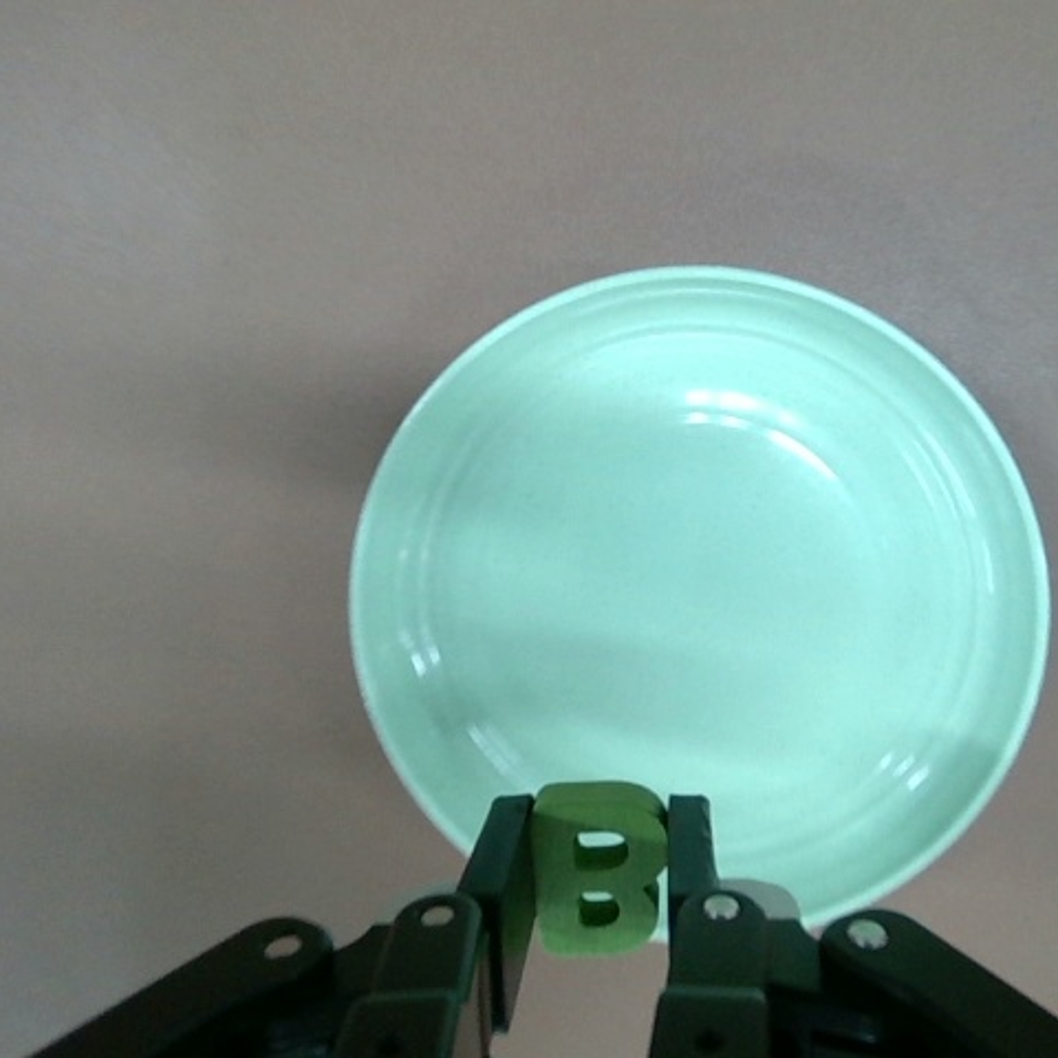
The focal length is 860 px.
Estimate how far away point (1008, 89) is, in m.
0.232
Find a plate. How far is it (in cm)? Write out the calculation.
Location: (697, 538)
Edge pixels: (361, 510), (1043, 651)
Apparent span = √((1043 − 361)² + (651 − 510)²) = 696 px
Physical span ≈ 20.1 cm
Distance from the camera = focal length × physical span ÷ apparent span = 860 × 20.1 ÷ 696 = 24.8 cm
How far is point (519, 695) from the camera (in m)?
0.268
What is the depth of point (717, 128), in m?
0.240
